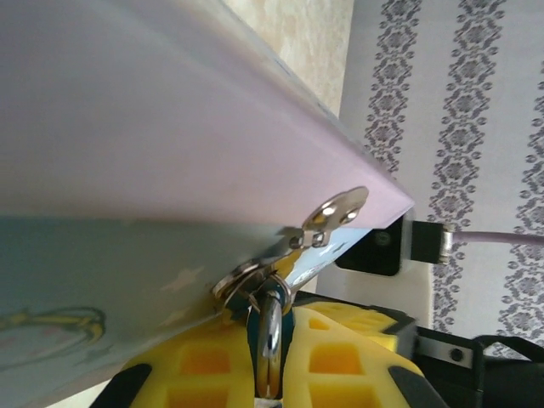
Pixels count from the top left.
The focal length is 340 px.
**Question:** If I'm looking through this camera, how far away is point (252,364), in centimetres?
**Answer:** 6.4 cm

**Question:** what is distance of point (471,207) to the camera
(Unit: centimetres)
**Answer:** 58.3 cm

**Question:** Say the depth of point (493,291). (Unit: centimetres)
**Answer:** 56.9 cm

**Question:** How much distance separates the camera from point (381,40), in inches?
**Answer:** 25.3 in

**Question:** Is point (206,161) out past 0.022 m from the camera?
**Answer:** yes

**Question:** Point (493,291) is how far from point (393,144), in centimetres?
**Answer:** 31.0 cm

